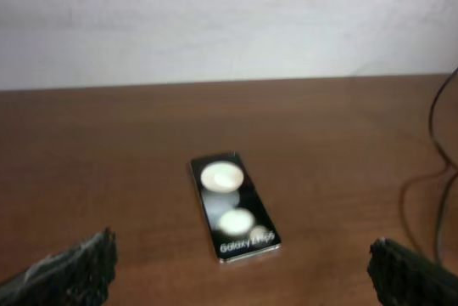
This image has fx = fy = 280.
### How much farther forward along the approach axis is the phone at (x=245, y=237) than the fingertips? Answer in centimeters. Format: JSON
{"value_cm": 15.7}

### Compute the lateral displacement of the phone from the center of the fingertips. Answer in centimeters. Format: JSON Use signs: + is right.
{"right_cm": -0.3}

